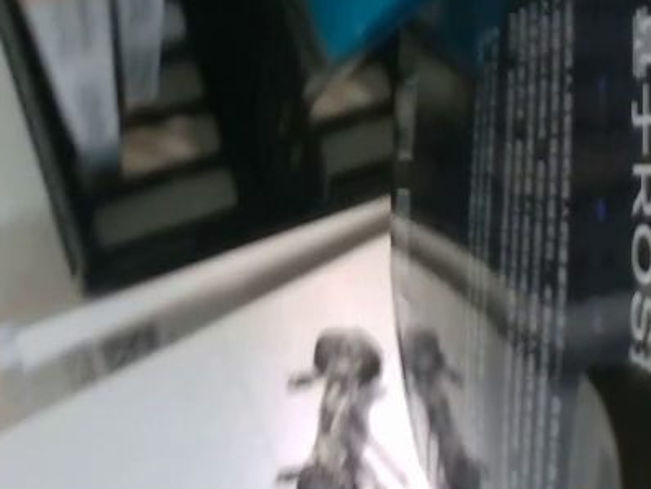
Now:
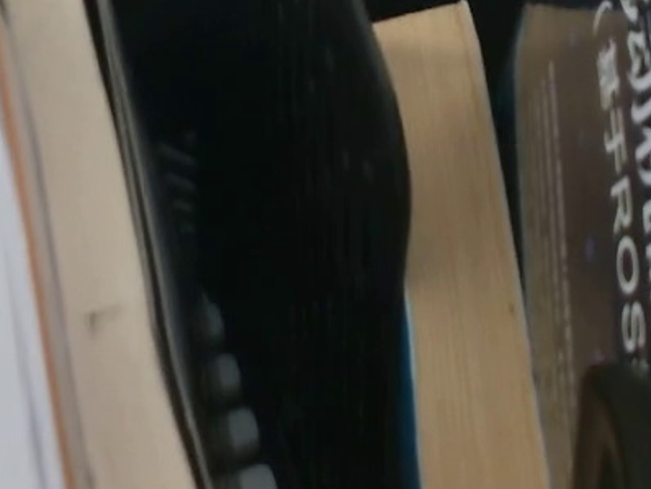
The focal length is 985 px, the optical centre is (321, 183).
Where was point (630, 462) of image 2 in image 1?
on the gripper
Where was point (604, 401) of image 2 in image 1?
on the gripper
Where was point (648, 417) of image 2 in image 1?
on the gripper
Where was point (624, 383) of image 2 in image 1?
on the gripper
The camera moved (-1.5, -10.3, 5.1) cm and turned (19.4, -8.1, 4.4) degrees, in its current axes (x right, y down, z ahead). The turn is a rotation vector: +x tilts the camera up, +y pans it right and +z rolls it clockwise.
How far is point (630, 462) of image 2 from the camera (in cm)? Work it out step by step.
Match in image 1: it moves with the camera, so can't triangulate
Estimated depth ≈ 8.8 cm
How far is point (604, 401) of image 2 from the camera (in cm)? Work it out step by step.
Match in image 1: it moves with the camera, so can't triangulate
Estimated depth ≈ 10.1 cm
